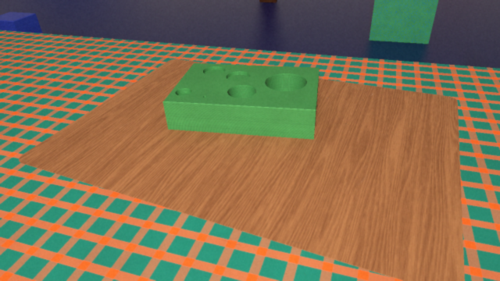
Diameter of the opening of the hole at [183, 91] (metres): 0.02 m
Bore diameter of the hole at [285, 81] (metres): 0.05 m
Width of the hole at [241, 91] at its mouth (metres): 0.03 m
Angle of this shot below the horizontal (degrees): 34 deg
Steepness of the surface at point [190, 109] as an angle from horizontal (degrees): 90 deg
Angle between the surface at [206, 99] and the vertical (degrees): 89 deg
